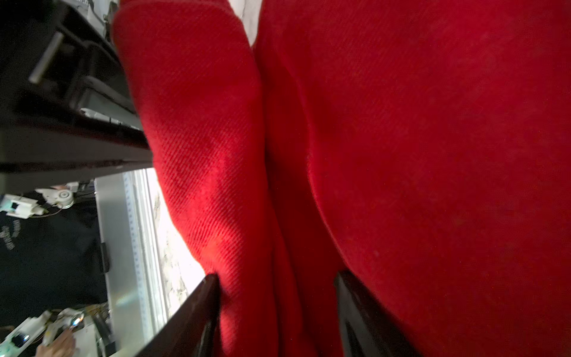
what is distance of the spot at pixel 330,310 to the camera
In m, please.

0.099

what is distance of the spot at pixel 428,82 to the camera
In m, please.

0.064

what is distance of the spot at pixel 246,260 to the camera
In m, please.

0.086

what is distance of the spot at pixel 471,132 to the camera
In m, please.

0.060

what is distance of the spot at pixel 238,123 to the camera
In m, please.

0.086

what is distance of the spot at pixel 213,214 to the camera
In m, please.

0.084

